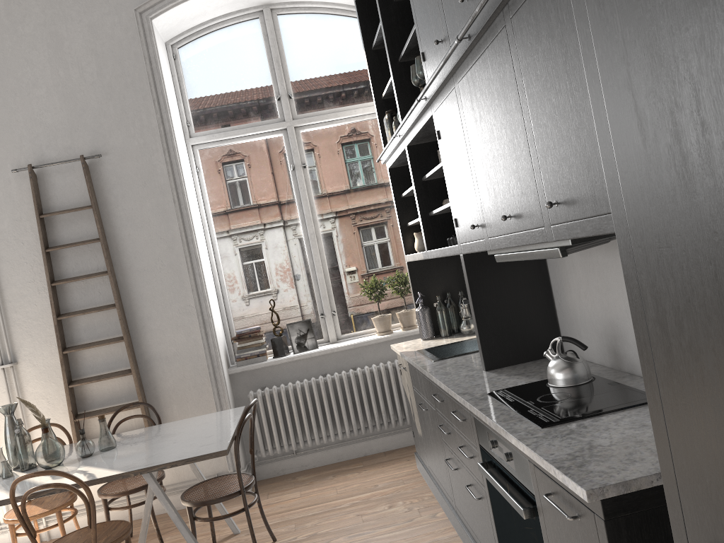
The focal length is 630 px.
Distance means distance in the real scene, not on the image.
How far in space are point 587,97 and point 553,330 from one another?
67.5 inches

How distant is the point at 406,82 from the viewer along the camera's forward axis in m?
3.82

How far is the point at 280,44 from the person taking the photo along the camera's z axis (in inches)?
213

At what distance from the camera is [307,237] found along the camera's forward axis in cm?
543

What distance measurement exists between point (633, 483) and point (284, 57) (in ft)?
15.6

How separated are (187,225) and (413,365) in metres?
2.20

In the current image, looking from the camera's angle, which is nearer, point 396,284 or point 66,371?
point 66,371

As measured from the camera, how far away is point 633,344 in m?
2.40

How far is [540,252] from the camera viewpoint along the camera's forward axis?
2125mm

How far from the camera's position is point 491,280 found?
3047 millimetres

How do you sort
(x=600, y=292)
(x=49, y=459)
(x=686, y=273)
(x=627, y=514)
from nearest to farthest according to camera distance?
(x=686, y=273)
(x=627, y=514)
(x=600, y=292)
(x=49, y=459)

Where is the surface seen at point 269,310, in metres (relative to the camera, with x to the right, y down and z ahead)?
(-0.77, 0.28, 5.26)

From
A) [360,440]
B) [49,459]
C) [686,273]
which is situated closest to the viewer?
[686,273]

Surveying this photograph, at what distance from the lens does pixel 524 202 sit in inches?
83.3

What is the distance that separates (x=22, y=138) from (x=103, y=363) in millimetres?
1802

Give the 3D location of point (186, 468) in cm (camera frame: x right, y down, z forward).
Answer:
(-136, 148, 485)

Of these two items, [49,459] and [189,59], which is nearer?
[49,459]

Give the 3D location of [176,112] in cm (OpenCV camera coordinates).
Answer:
(-152, -135, 513)

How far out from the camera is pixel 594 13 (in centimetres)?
108

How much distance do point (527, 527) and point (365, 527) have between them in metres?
1.90

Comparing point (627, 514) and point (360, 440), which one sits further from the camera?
point (360, 440)

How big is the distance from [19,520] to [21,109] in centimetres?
309

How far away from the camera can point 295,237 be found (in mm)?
5435
